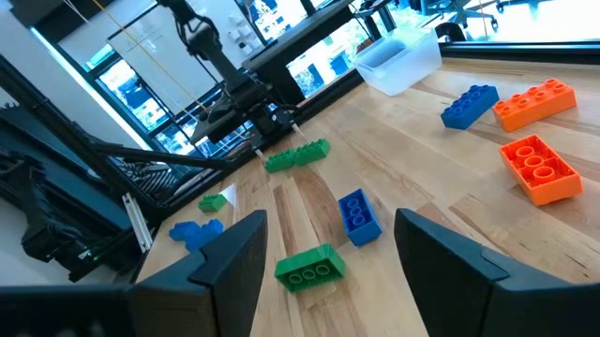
Operator: With image rows numbered from the top starting at zero, is the row number of the green block @ 311,268 smaller than that of the blue block @ 478,99?
Robot: no
Operator: Would the horizontal pixel coordinate of the centre be smaller than that of the blue block @ 478,99?
Robot: yes
Operator: Seen from the camera, does reaching the green block @ 311,268 from its left put the hand between the blue block @ 478,99 and the green block @ 311,268?
Robot: no
Operator: If objects in the photo were listed from top to bottom, which of the blue block @ 478,99 or the green block @ 311,268 would come later?
Robot: the green block
